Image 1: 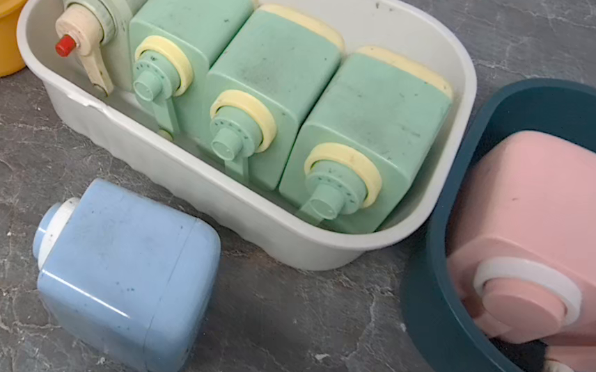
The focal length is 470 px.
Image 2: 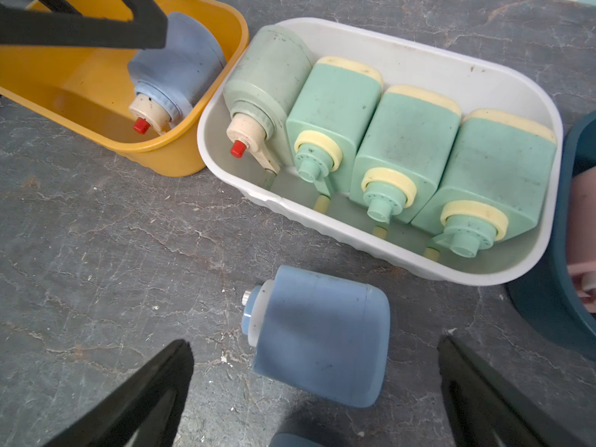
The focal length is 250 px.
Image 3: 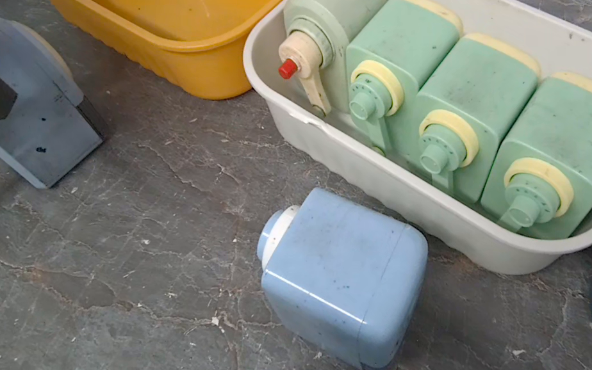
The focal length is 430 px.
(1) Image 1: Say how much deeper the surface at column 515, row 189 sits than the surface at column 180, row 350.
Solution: About 2.4 inches
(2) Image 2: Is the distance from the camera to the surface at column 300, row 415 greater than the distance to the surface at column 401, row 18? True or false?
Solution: False
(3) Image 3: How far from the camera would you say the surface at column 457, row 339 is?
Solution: About 9.4 inches
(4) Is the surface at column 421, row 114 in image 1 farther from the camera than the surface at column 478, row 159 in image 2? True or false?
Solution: True
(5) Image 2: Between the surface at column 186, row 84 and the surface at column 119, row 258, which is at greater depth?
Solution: The surface at column 119, row 258
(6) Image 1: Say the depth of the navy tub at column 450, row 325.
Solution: About 8.9 inches
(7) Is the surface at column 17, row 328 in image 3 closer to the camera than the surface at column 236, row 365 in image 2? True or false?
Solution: False
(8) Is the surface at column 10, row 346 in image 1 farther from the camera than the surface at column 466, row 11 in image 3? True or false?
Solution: False
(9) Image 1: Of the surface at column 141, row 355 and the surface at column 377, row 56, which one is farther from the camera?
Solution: The surface at column 377, row 56
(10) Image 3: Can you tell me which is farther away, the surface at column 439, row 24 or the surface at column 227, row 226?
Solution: The surface at column 227, row 226
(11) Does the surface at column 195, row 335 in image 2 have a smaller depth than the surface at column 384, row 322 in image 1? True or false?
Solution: True
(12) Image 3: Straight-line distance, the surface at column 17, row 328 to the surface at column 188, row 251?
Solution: About 4.0 inches
